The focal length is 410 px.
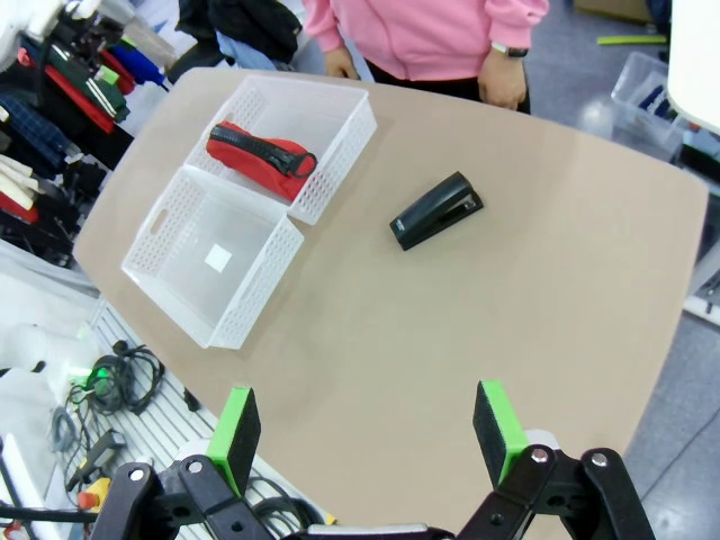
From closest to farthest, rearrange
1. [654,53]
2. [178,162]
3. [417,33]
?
1. [417,33]
2. [178,162]
3. [654,53]

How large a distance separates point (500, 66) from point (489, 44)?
4.7 centimetres

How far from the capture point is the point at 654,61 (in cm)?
122.2

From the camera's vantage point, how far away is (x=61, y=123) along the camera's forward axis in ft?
4.625

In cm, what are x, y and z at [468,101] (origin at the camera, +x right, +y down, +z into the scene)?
(16.3, -26.7, 56.7)

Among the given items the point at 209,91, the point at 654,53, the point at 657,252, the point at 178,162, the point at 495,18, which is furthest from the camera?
the point at 654,53

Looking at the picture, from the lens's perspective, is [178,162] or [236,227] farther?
[178,162]

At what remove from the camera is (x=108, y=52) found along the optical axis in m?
1.431

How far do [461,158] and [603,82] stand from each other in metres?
1.492

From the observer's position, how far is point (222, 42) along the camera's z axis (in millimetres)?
1925

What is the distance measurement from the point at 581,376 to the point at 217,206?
62.7cm

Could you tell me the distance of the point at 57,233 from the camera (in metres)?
2.310

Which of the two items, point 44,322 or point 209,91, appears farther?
point 44,322

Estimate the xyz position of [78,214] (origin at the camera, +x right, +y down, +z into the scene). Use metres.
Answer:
(-2.219, -0.498, 2.650)

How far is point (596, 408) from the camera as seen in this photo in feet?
1.231

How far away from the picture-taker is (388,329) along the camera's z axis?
0.500m

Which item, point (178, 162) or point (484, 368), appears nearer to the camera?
point (484, 368)

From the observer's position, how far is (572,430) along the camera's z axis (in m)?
0.378

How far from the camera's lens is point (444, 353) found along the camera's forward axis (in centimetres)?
46.3

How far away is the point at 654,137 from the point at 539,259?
1355 millimetres

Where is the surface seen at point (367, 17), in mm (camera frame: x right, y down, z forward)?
(12, -472, 638)

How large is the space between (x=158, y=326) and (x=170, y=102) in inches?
24.67

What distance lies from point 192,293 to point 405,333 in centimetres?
37.5
